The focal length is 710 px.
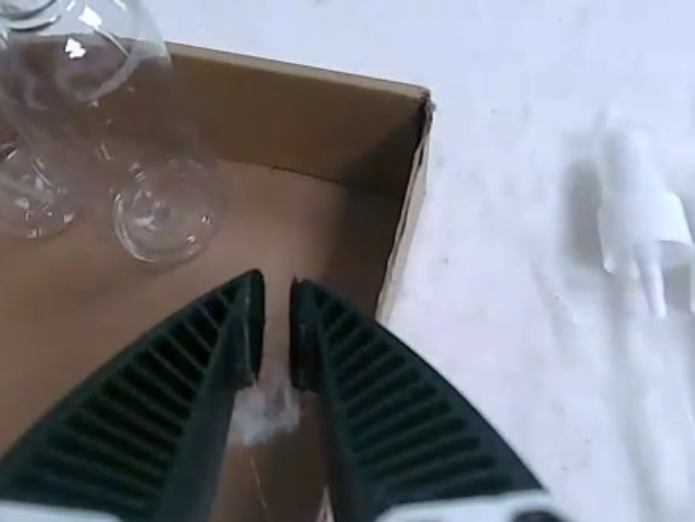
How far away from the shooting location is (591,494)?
193 mm

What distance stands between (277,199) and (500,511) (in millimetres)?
162

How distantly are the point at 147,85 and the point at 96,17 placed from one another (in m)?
0.026

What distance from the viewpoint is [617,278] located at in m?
0.214

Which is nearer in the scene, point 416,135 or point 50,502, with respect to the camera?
point 50,502

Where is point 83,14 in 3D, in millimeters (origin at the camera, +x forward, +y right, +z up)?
(144, -56, 52)

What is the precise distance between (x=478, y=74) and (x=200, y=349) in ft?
0.563

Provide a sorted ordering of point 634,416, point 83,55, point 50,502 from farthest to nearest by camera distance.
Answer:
point 634,416
point 83,55
point 50,502

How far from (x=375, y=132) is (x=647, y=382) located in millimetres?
100

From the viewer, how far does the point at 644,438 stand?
197 millimetres

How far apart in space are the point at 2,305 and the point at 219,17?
0.450ft

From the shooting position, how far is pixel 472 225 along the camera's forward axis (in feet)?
0.742

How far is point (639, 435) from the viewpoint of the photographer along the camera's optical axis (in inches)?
7.76

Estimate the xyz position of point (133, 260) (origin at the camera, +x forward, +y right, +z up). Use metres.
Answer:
(0.229, -0.070, 0.000)

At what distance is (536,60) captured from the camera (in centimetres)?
25.1

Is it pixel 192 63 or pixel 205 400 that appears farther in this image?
pixel 192 63

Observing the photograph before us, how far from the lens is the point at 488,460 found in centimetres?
9.4

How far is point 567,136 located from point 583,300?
0.187 ft

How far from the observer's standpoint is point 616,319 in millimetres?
210

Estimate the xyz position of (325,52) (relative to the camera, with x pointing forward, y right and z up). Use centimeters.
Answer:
(26.2, -0.8, 7.8)

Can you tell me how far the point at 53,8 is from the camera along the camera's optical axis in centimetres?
13.9

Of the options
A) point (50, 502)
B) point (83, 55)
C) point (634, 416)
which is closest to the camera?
point (50, 502)

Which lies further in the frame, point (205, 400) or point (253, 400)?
point (253, 400)
